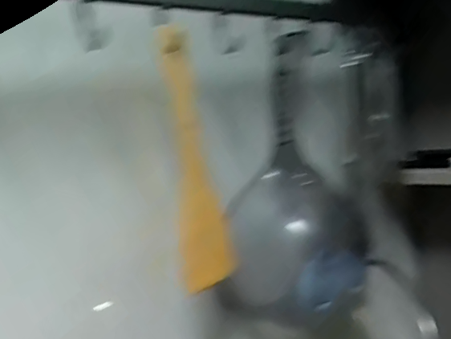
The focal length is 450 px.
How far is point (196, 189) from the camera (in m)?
0.359
